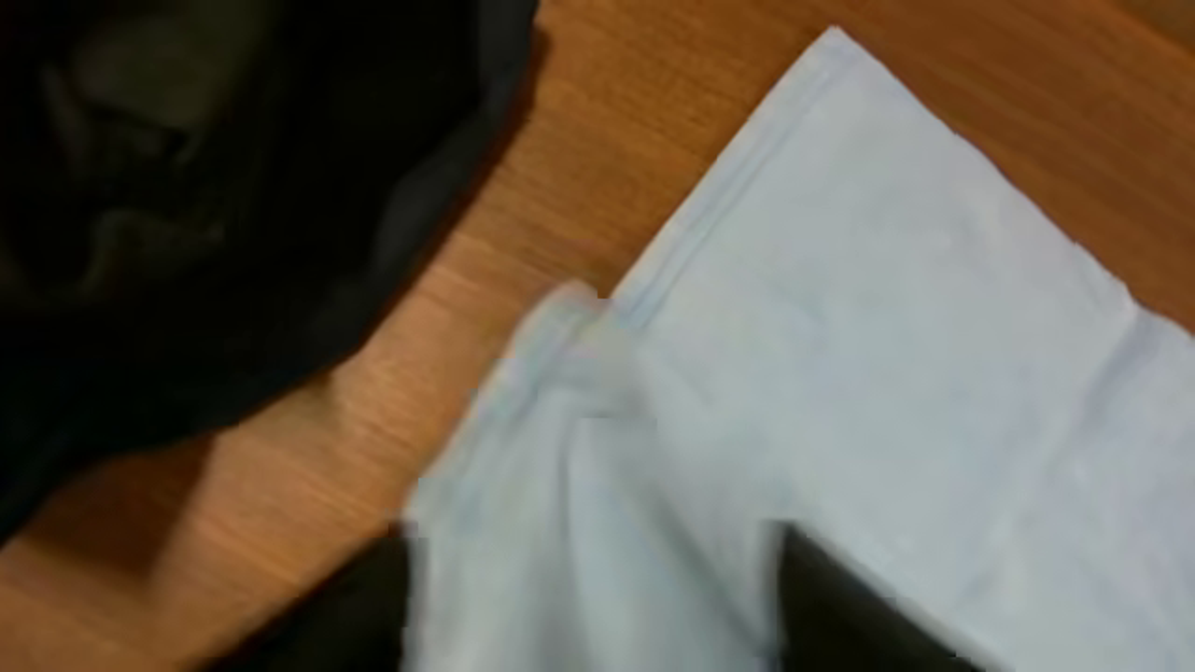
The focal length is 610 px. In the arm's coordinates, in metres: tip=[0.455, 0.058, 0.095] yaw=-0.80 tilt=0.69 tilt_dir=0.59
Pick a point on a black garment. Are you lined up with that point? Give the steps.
Black garment: pixel (281, 206)
Going straight down, the gripper lands at: (549, 510)
Offset right in the picture ≈ -0.076 m
Offset up in the picture ≈ 0.081 m
Picture right, in the arm's axes = (cos(yaw), sin(yaw)) = (cos(-0.80), sin(-0.80)) = (0.697, -0.717)
Picture up, in the arm's axes = (-sin(yaw), cos(yaw)) = (0.717, 0.697)
Move = offset right × picture right + offset up × picture up = -0.076 × (0.697, -0.717) + 0.081 × (0.717, 0.697) = (0.005, 0.111) m
Goal = tip + move = (0.455, 0.058) + (0.005, 0.111) = (0.460, 0.169) m
Distance to move = √(0.005² + 0.111²) = 0.111 m
Lined up (within 0.02 m)? 0.111 ≥ 0.02, so no
